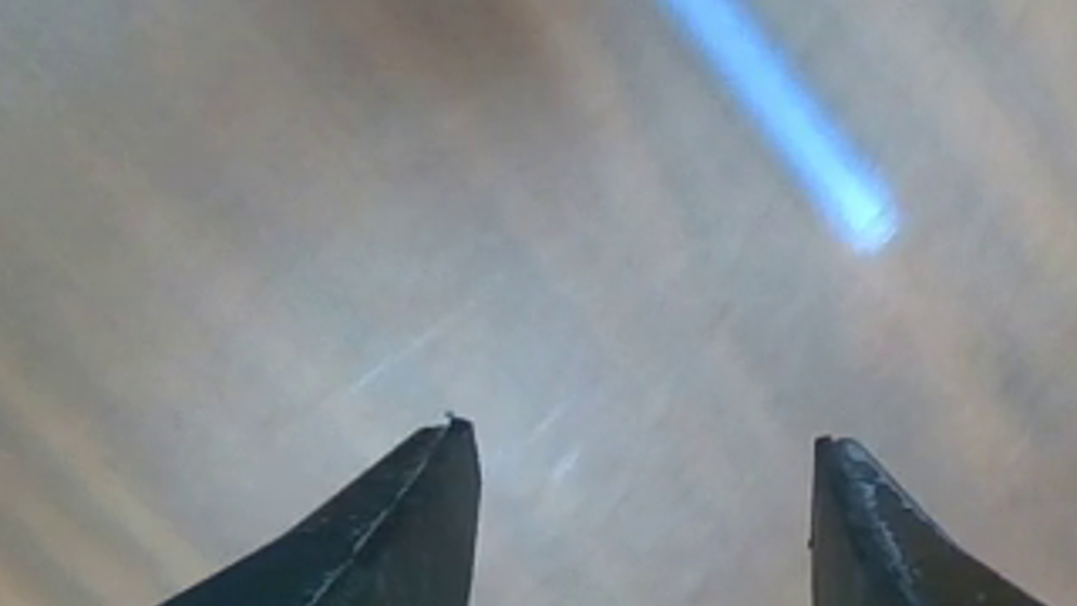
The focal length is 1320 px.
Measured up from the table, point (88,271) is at 0.0 cm.
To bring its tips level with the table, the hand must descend 9.2 cm.
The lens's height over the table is 22.3 cm.
